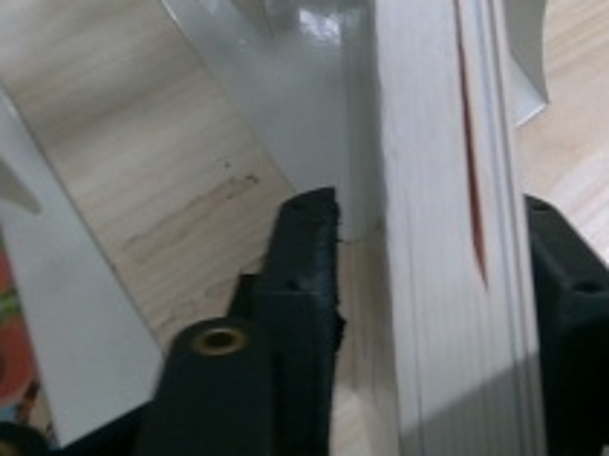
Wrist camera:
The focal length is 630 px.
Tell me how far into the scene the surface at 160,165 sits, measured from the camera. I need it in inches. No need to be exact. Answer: 8 in or so.
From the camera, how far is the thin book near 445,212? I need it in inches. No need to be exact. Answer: About 3 in from the camera.
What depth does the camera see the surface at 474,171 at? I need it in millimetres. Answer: I'd estimate 75 mm.
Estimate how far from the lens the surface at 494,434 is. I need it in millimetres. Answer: 68 mm or so.
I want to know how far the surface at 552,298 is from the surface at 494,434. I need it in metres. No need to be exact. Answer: I'd say 0.02 m.
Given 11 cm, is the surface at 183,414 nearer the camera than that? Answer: yes
